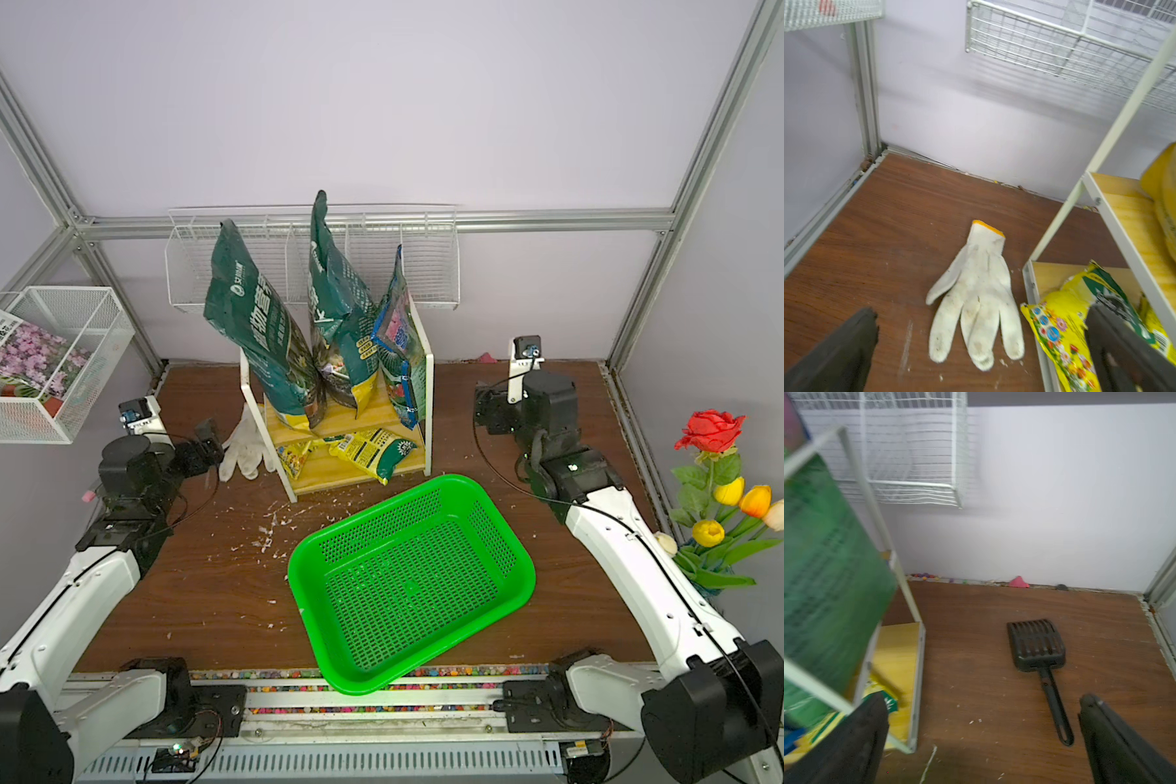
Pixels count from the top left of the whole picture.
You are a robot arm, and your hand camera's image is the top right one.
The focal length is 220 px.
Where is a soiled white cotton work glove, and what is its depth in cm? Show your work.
Position in the image: (977, 298)
Opposite edges: (926, 298), (1012, 294)
Size in pixels = sqrt((1012 - 926)**2 + (298 - 294)**2) = 86 px
Physical size ~ 12.5 cm
Distance from the camera = focal length * physical size / size in pixels = 220 * 12.5 / 86 = 32.0 cm
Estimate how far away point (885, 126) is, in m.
0.509
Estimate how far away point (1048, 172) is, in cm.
52.5
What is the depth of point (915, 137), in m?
0.514
